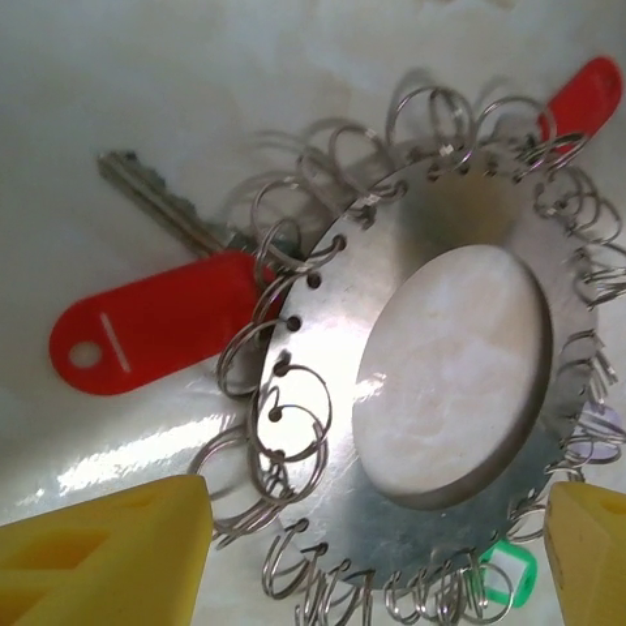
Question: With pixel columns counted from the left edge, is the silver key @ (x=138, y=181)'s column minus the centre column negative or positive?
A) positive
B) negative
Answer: B

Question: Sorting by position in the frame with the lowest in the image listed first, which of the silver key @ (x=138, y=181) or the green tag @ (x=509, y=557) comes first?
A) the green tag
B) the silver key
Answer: A

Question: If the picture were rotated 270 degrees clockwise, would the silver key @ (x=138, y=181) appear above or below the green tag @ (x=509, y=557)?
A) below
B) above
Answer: A

